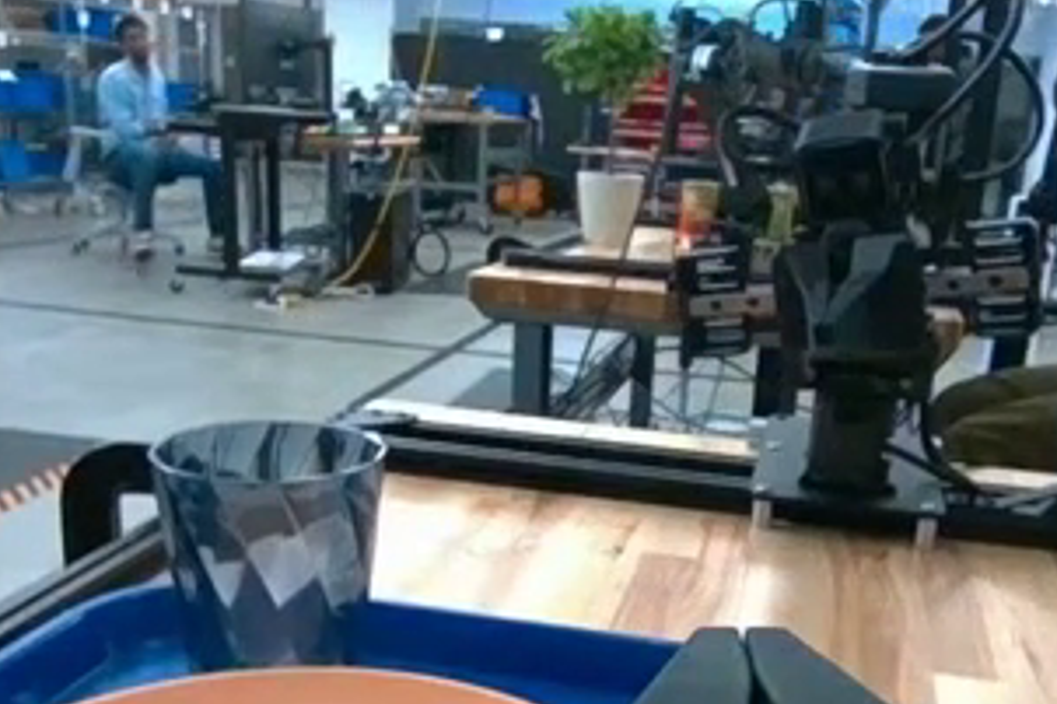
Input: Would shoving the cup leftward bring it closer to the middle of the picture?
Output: no
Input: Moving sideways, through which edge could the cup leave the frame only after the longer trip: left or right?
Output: right
